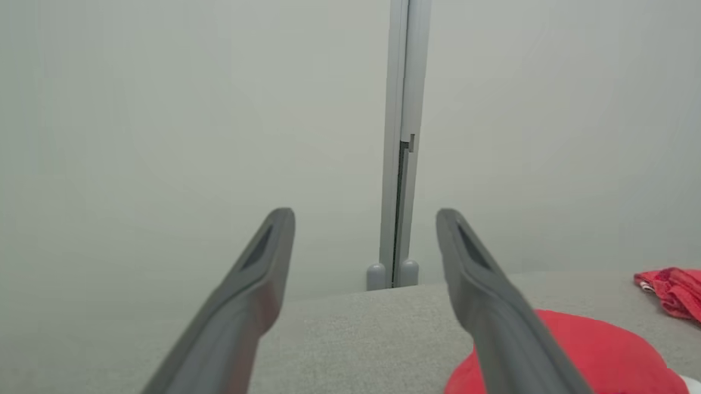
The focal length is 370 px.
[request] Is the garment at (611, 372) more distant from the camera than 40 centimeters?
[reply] no
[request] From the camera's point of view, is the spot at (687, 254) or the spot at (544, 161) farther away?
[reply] The spot at (687, 254) is the farther one.
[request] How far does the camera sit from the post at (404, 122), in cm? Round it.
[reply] I'd say 67 centimeters.
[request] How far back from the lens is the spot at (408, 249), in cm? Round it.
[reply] The depth is 76 centimeters.
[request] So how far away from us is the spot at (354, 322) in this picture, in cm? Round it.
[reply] Roughly 39 centimeters.
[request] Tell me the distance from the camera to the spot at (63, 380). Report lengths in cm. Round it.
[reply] Around 32 centimeters.
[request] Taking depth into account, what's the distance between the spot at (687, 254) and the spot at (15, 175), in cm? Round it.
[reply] roughly 144 centimeters
